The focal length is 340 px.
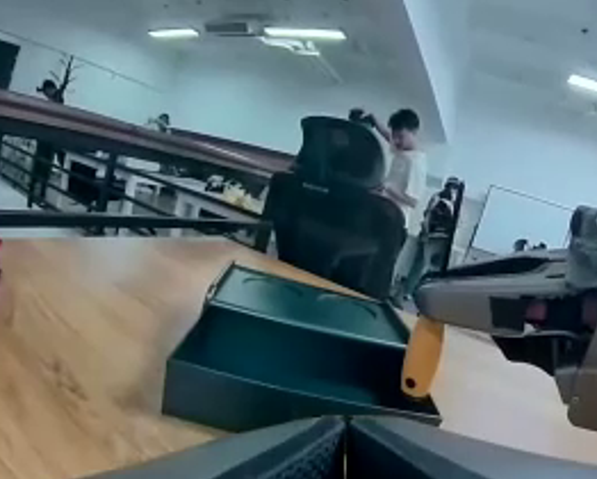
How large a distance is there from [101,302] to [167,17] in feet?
20.156

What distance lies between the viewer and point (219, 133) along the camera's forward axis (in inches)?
212.34

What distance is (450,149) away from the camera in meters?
4.284

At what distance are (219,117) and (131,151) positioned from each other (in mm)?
5011

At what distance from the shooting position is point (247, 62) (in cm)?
517.9

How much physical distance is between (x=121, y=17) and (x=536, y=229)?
6793 mm

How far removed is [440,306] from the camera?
8.52 inches

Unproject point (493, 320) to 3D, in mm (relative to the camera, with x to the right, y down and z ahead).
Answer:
(120, 50, 190)

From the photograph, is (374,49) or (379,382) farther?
(374,49)

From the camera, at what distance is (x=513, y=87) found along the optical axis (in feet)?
12.664

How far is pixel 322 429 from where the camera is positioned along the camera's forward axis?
93 mm

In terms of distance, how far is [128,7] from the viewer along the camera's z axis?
4.733m

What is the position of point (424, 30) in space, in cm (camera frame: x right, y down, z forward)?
(86.2, -148.8, 212.3)

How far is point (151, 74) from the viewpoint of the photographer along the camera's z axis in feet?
17.903

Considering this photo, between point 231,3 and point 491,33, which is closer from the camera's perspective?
point 491,33

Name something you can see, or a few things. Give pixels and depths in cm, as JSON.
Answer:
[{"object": "orange handle", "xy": [420, 361], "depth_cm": 23.1}, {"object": "container", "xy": [274, 350], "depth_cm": 37.0}]

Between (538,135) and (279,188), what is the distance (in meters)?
4.265

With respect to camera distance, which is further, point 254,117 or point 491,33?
point 254,117
